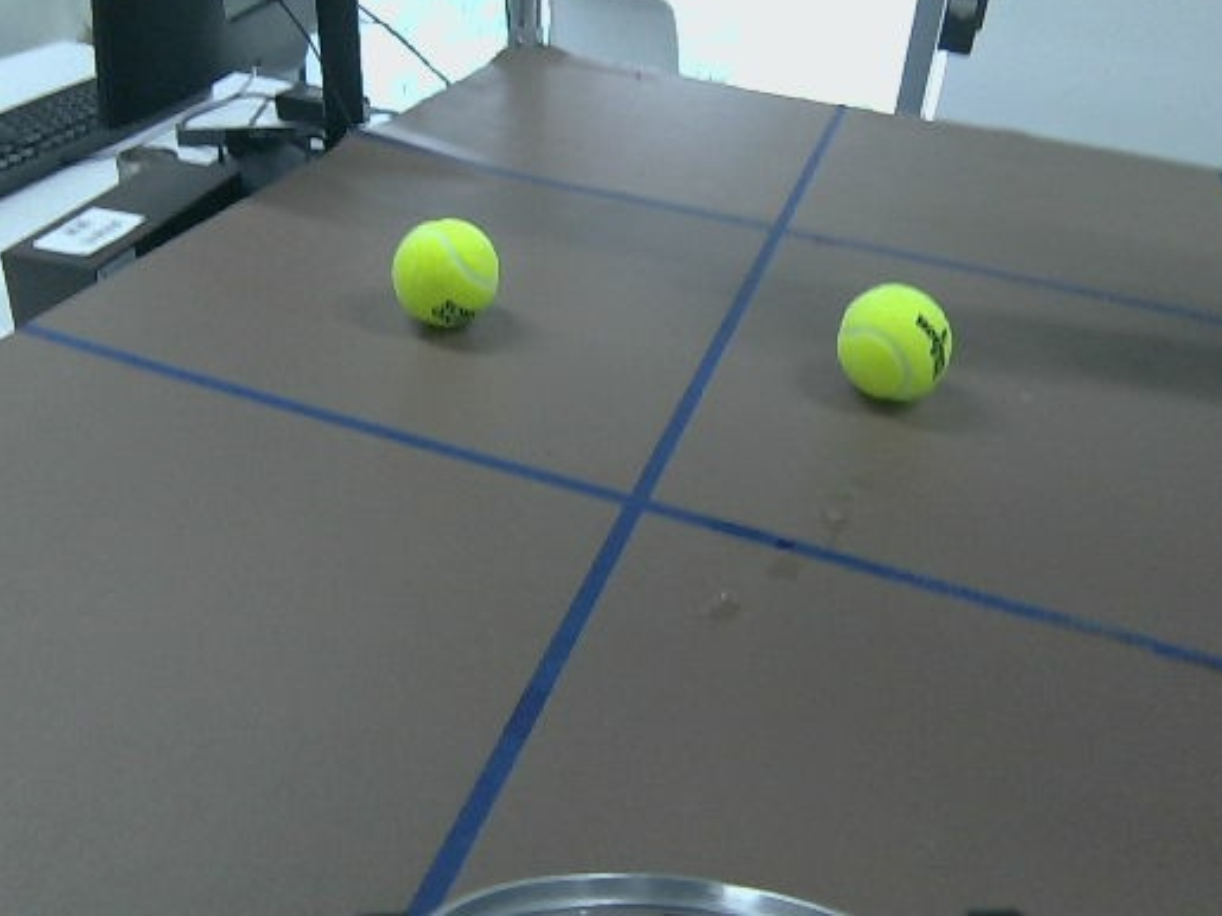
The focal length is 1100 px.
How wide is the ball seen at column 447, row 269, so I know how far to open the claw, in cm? 7.2 centimeters
